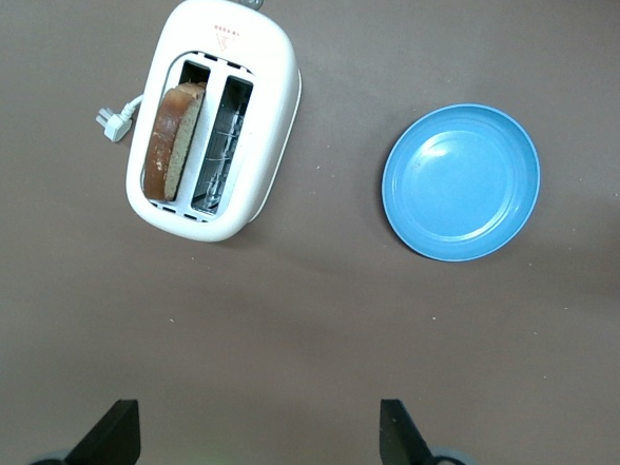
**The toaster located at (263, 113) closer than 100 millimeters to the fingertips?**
No.

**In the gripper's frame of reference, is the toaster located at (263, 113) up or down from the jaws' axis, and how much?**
171 millimeters up.

